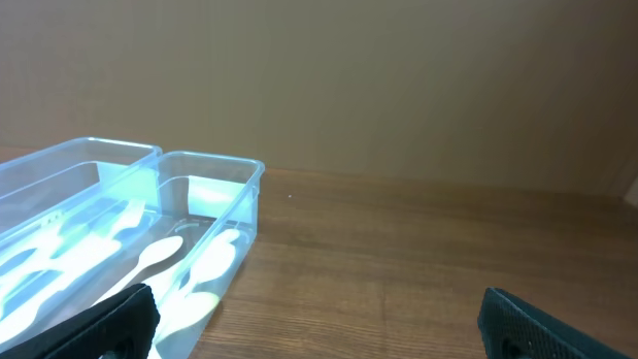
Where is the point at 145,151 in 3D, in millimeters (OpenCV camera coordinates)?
(-227, -37, 435)

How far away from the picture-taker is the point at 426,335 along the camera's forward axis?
31.6 centimetres

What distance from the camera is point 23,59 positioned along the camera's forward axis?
22.72 inches

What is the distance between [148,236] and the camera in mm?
418

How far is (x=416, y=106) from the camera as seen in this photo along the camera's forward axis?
1.883ft

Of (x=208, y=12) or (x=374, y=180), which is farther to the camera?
(x=374, y=180)

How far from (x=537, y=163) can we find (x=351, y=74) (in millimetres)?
376

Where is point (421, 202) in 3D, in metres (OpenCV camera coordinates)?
(0.169, 0.039, 0.556)

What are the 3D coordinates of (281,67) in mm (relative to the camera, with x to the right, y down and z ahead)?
(-62, -187, 558)

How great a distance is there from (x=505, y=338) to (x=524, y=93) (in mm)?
584

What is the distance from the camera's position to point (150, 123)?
2.022ft

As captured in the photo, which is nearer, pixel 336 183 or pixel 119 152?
pixel 119 152

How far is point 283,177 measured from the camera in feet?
1.991

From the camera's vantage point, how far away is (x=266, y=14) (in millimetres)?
521

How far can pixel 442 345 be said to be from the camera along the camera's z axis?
308 mm

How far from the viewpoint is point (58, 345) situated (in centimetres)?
6.1

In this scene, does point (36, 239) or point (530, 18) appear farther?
point (530, 18)

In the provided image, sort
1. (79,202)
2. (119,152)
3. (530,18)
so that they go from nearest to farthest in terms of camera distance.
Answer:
(79,202) < (119,152) < (530,18)

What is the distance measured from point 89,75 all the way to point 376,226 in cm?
55.9

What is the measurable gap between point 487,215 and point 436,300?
0.783ft

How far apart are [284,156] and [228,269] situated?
30.6 cm

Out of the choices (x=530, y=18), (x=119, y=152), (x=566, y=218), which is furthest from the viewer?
(x=566, y=218)

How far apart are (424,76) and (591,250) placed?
350mm
